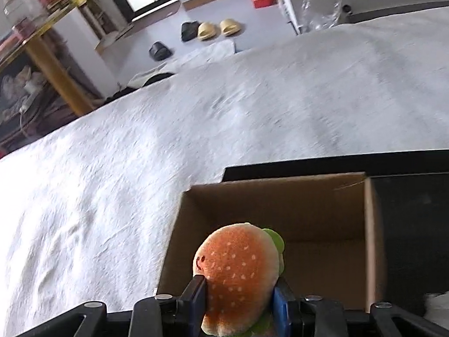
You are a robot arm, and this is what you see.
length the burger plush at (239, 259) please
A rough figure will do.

around 5 cm

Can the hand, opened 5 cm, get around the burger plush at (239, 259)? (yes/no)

yes

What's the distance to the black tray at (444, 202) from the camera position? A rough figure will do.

around 26 cm

